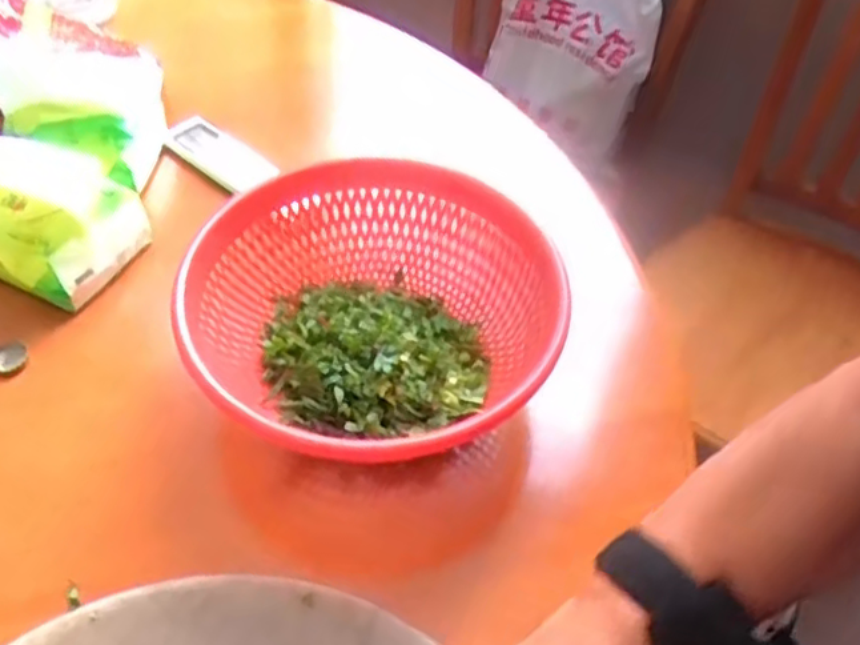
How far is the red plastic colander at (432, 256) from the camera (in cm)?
56.9
